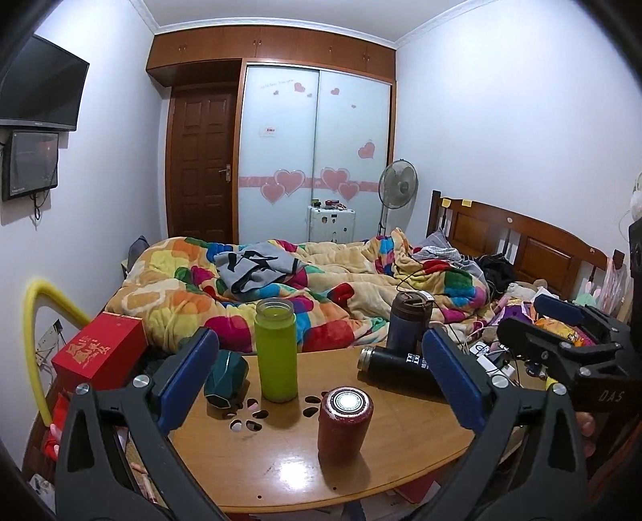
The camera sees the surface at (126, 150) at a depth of 145.4 cm.
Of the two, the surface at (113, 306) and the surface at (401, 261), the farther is the surface at (401, 261).
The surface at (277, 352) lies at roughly 33.2 cm from the camera.
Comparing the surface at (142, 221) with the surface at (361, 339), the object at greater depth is the surface at (142, 221).
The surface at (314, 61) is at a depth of 178.1 cm.
